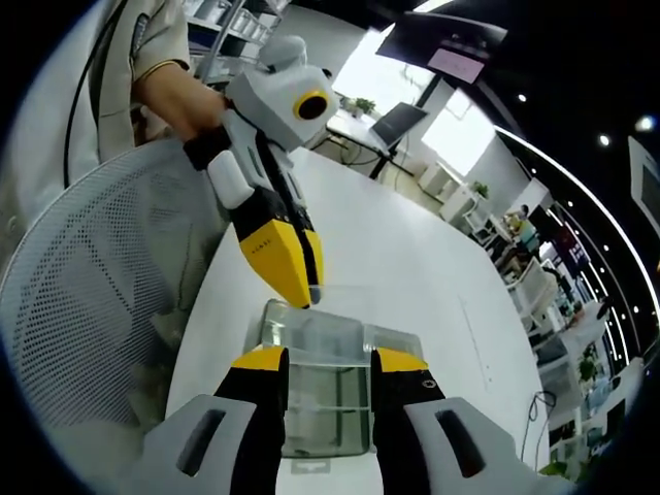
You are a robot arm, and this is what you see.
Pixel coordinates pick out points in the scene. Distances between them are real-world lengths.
The point at (438, 269) and the point at (488, 109) sit about 536 cm from each other.
The point at (246, 197) and the point at (441, 186) sit about 474 cm from each other.
The point at (479, 387) and the point at (417, 308) sit about 24 cm from each other.
The camera depth at the point at (479, 387) is 32 cm.
Relative to the camera, the point at (441, 186) sits at a depth of 399 cm.
